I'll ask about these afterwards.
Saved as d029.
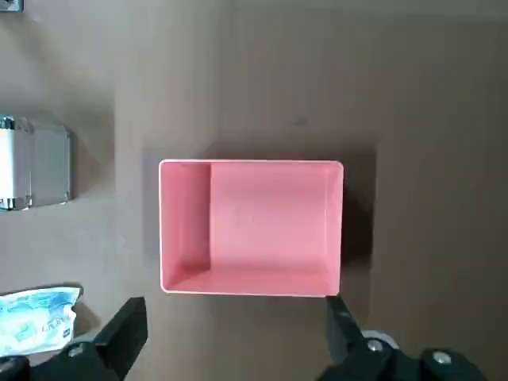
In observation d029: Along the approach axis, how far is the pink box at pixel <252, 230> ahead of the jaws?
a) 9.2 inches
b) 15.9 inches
b
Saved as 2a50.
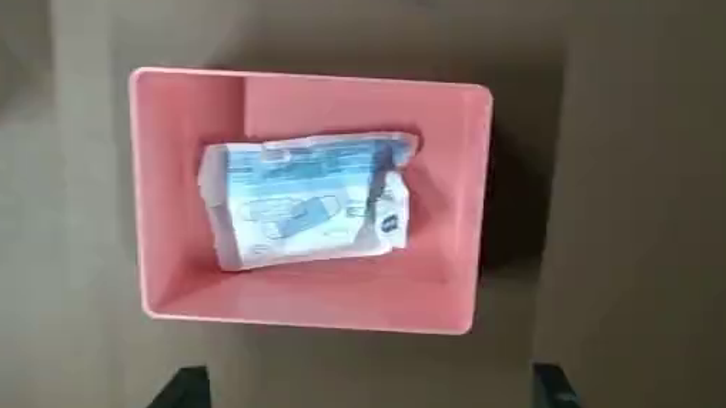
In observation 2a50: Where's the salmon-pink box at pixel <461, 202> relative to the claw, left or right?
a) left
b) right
b
